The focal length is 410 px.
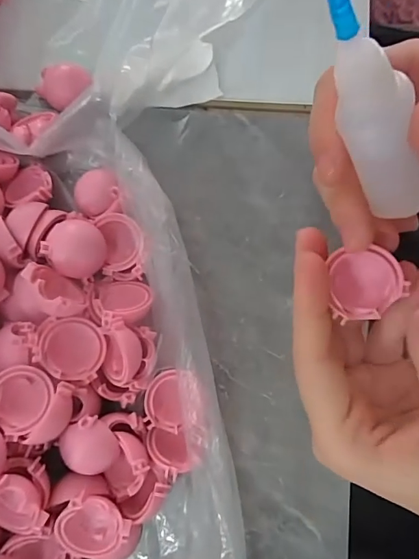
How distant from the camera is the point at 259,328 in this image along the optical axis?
0.226 m

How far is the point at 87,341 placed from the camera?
20.2 cm

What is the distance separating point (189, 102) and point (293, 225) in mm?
100

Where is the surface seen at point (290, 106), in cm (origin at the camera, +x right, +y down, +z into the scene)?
(4.9, -10.5, 25.1)

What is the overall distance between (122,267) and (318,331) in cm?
10.7

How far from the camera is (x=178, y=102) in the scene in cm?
25.3

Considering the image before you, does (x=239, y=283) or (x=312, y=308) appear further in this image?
(x=239, y=283)

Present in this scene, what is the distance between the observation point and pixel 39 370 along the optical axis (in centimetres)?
19.1

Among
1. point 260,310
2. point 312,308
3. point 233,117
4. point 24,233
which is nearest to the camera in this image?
point 312,308

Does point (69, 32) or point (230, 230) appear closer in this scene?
point (230, 230)

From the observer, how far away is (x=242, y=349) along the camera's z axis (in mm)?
224

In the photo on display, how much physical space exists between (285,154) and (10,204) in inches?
6.21

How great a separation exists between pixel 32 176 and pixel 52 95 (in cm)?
5.4

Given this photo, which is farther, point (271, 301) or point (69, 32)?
point (69, 32)

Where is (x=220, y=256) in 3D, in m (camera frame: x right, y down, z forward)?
(0.006, -0.013, 0.235)

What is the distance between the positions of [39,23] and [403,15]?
0.739 meters

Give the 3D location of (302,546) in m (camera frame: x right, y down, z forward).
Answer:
(0.046, 0.132, 0.204)

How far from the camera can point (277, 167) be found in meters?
0.243

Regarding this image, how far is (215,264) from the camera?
0.234 metres

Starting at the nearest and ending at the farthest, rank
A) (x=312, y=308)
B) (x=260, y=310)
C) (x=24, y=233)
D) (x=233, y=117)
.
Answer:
1. (x=312, y=308)
2. (x=24, y=233)
3. (x=260, y=310)
4. (x=233, y=117)

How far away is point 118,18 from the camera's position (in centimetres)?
25.7

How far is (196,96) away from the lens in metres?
0.250

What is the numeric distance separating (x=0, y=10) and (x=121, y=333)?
0.759ft
